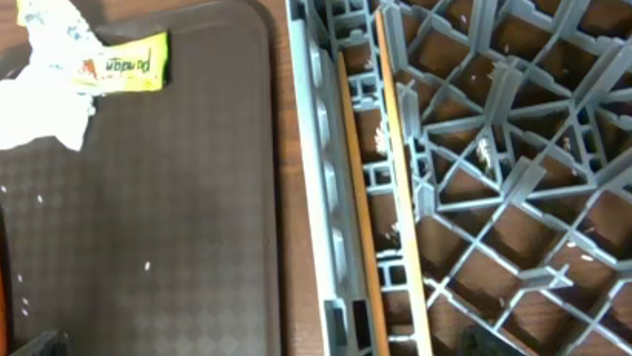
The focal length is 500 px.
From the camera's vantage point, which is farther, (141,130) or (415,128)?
(141,130)

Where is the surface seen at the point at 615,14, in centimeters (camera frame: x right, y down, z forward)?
(19.4, -10.6, 34.5)

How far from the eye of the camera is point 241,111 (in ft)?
1.285

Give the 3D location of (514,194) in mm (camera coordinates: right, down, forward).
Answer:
(115, 10, 305)

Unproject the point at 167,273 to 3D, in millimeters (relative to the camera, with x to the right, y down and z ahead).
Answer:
(-115, 74, 375)

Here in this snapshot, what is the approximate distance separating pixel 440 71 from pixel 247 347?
23.6 centimetres

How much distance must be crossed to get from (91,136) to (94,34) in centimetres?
9.3

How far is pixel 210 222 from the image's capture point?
377 mm

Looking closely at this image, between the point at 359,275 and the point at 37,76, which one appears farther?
the point at 37,76

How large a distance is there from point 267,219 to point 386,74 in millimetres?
132

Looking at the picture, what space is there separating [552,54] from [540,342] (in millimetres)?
185

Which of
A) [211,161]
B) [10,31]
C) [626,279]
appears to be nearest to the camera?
[626,279]

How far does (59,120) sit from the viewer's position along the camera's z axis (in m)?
0.421

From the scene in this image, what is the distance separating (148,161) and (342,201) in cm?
18.5

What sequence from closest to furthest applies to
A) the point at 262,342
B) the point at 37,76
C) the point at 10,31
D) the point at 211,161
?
1. the point at 262,342
2. the point at 211,161
3. the point at 37,76
4. the point at 10,31

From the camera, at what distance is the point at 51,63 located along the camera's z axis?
427mm

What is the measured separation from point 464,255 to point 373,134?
0.103 m

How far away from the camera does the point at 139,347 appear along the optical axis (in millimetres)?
366

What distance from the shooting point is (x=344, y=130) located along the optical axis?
343mm

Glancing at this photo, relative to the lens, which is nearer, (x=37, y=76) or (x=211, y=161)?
(x=211, y=161)

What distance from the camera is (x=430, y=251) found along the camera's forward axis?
33.6cm

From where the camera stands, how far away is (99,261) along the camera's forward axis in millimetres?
390

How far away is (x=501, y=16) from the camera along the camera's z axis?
1.169 feet
